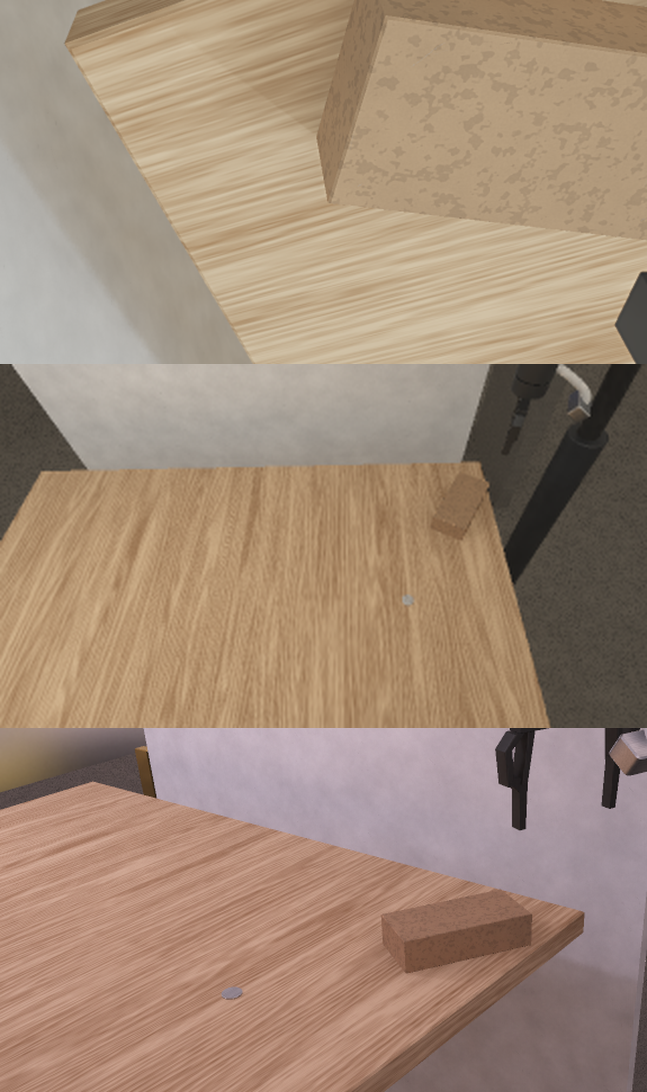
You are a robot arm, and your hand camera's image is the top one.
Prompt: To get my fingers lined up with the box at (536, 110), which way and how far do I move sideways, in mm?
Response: 81mm right

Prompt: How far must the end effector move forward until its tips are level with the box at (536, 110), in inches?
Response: 4.0in

